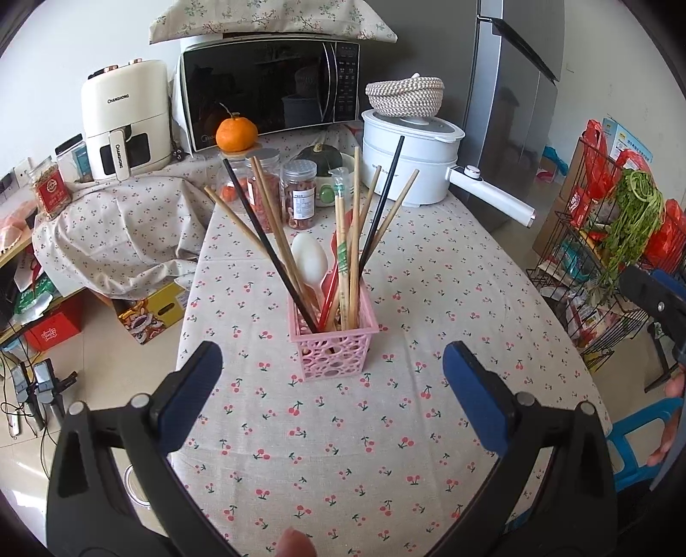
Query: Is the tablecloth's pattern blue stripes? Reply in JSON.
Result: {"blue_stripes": false, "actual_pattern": "small red cherry-like prints on a pale background"}
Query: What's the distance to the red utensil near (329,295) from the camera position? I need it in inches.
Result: around 10.4 inches
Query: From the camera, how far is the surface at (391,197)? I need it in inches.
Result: around 21.7 inches
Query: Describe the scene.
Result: A table with a patterned cloth holds a small basket of chopsticks and spoons, with jars, a white electric pot and a microwave behind it. A white air fryer stands to the left, and a wire rack with leafy greens and red bags is on the right. Two dark gripper fingers reach in from the bottom.
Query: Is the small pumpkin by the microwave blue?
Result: No, it is orange.
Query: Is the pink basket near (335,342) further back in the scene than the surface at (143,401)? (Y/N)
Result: Y
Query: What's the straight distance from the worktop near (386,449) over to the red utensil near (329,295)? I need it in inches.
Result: around 6.9 inches
